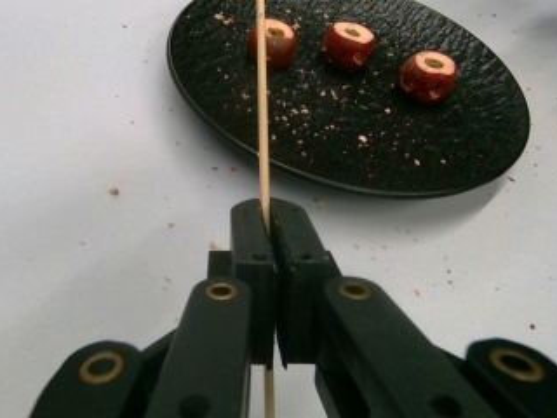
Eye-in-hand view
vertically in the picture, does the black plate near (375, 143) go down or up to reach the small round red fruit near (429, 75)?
up
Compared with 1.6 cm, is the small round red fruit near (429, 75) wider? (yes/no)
yes
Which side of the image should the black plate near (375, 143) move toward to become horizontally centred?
left
